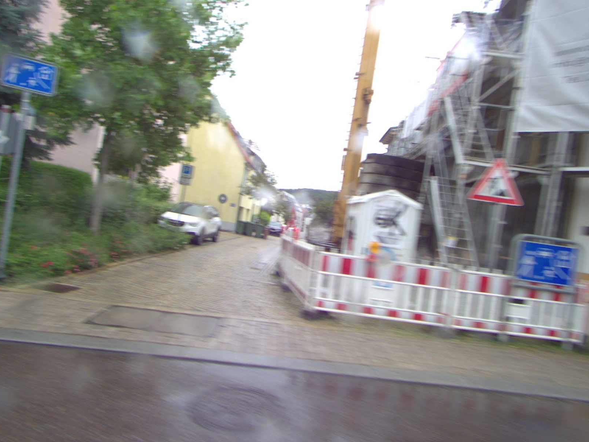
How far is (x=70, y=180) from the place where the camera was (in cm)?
1328

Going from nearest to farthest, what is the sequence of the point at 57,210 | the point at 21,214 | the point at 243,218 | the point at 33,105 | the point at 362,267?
the point at 362,267
the point at 33,105
the point at 21,214
the point at 57,210
the point at 243,218

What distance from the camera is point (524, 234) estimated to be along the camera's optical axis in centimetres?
843

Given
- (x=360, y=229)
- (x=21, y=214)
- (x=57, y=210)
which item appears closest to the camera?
(x=360, y=229)

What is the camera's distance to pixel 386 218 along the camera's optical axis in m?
6.64

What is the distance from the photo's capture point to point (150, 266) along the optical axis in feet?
28.1

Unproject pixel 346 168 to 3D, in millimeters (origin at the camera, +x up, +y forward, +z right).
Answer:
(1841, 13364, 1870)

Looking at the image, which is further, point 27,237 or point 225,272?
point 225,272

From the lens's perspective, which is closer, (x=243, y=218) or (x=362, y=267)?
(x=362, y=267)

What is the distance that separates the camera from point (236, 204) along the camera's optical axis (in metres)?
30.3

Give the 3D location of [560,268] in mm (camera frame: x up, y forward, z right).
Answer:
(-726, 5788, 4170)

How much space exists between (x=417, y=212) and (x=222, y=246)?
10681 mm

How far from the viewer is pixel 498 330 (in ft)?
18.9

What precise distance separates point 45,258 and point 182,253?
553 cm

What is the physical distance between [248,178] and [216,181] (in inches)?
114

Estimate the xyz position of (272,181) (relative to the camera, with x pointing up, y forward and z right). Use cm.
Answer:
(297, 2883, -174)

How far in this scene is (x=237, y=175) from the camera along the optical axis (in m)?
30.3

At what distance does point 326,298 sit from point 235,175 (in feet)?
79.1

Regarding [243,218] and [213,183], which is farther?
[243,218]

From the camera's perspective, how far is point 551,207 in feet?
21.3

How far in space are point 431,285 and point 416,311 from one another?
211 cm

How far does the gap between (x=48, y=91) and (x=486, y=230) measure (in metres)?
10.4

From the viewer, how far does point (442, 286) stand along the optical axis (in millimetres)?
5713
